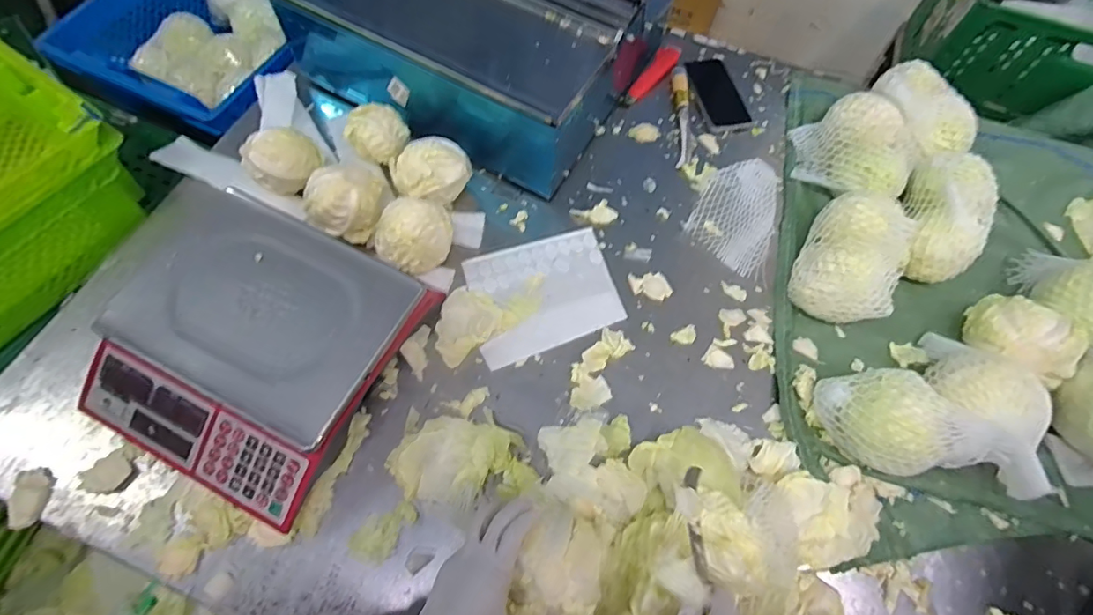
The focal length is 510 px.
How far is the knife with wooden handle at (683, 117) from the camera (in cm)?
86.2
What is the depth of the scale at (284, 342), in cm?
58.9
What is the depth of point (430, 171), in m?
0.705
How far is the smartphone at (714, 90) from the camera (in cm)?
88.4
